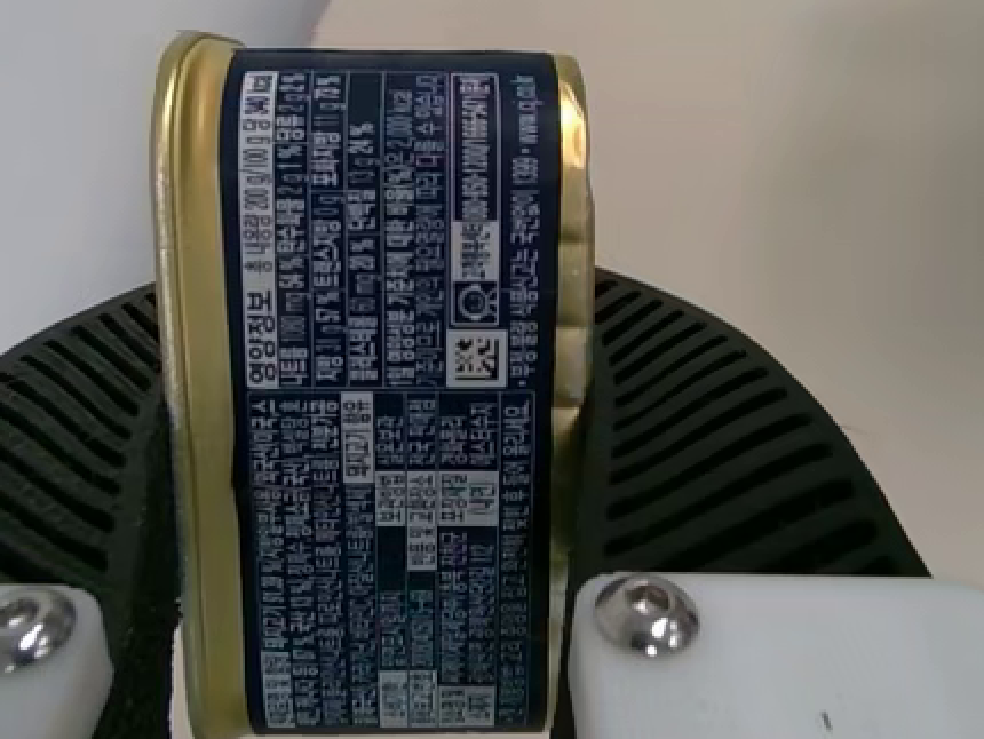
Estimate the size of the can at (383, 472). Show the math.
Actual size ≈ 8.0 cm
Endpoints: (367, 53), (394, 730)
Size in pixels = √((394 - 367)² + (730 - 53)²) = 678 px
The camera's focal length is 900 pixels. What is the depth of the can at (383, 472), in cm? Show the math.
Depth = focal length · actual size / size in pixels = 900 · 8.0 / 678 = 10.6 cm
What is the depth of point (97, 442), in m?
0.095
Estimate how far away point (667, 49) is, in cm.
46.8
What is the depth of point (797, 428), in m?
0.096
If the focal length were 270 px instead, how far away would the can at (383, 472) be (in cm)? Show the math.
Depth = focal length · actual size / size in pixels = 270 · 8.0 / 678 = 3.2 cm
